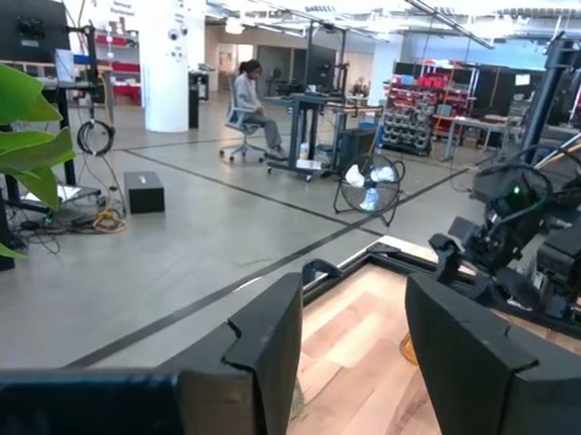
Q1. From the camera, how far is the spot at x=490, y=85, in meters?
A1. 5.27 m

Q2. From the camera, how far is the spot at x=5, y=302, in meters?
A2. 2.28 m

Q3. From the camera, how far is the spot at x=317, y=21, in meters?
A3. 5.60 m

